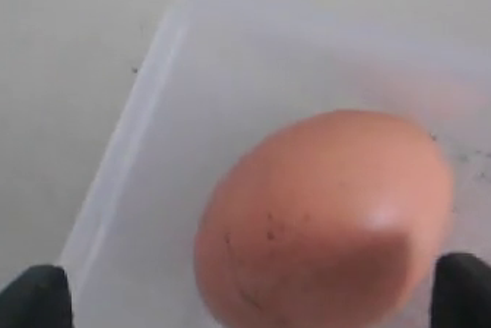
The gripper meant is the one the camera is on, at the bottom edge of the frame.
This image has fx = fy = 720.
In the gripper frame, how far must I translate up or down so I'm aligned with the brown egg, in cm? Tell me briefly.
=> Roughly 0.5cm up.
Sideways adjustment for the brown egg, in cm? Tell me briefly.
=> Maybe 1.4cm right.
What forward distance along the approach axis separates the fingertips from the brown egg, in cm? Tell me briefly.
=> 2.0cm along the approach axis.
